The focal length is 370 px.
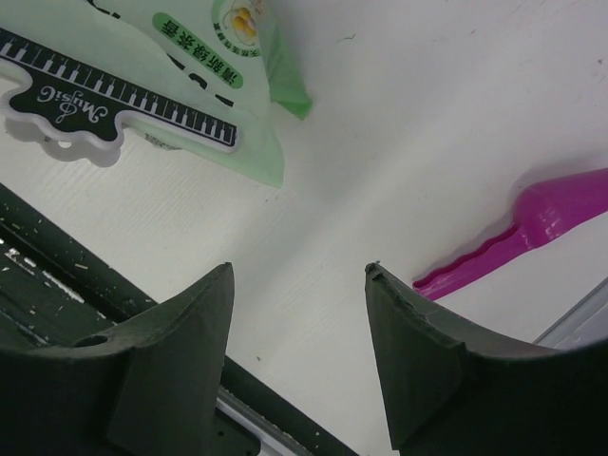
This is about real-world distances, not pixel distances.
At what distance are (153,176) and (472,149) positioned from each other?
0.30m

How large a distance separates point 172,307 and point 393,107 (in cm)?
29.8

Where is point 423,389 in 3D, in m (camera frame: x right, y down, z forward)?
(0.026, 0.035, 0.080)

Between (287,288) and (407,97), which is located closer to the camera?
(407,97)

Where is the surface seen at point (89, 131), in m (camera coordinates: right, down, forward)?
(-0.089, -0.041, 0.153)

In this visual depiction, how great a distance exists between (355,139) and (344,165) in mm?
26

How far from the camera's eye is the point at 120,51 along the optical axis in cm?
18.0

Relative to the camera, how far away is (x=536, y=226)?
0.33 m

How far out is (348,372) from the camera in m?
0.40

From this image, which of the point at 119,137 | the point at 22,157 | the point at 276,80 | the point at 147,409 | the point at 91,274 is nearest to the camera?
the point at 147,409

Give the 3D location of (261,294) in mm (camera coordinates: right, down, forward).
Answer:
(-43, 66, 376)

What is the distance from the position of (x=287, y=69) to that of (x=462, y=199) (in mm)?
205

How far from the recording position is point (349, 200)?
35.7 centimetres

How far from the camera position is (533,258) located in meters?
0.38

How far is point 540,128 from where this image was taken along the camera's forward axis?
0.35 metres

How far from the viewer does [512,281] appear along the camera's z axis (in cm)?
38.7

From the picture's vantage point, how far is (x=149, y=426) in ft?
0.23

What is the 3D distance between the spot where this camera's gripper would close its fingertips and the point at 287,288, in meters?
0.23

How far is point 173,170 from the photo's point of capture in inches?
13.47

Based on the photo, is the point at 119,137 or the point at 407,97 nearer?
the point at 119,137

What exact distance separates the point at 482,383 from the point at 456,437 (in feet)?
0.07

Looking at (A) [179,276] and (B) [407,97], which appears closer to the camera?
(B) [407,97]

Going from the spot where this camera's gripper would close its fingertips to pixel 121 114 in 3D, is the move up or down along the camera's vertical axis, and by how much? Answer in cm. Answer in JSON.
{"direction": "up", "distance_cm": 6.8}

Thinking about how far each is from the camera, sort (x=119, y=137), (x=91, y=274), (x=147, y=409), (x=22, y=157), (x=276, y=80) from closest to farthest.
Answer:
(x=147, y=409) → (x=119, y=137) → (x=276, y=80) → (x=22, y=157) → (x=91, y=274)

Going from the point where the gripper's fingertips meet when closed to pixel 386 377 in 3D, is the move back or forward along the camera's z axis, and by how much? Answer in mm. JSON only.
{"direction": "back", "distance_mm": 31}

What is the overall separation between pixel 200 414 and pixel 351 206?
277 mm

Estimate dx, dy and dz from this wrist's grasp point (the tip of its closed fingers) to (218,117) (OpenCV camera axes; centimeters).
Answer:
(-4.3, -7.6, 4.7)
